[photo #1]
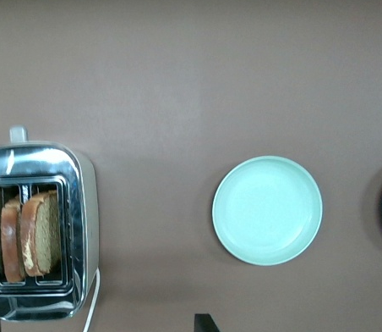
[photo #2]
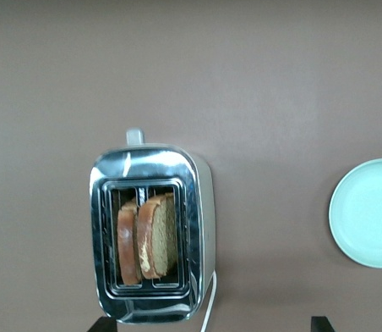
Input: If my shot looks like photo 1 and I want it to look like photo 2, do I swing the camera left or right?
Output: Left
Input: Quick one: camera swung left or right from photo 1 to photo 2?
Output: Left
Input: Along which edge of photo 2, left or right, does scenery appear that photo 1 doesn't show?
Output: Left
